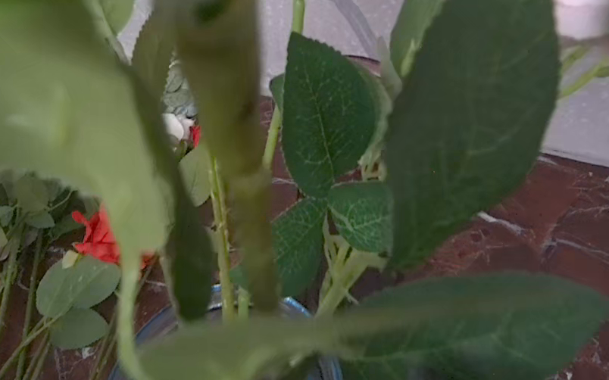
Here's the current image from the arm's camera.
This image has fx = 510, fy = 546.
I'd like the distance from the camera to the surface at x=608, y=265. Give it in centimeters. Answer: 50.9
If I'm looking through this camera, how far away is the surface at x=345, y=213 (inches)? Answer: 7.3
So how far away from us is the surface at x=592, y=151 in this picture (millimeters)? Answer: 595
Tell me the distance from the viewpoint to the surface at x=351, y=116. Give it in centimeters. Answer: 15.8
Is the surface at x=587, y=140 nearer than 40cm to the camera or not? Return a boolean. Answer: False
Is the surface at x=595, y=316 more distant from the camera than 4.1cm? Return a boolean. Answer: True
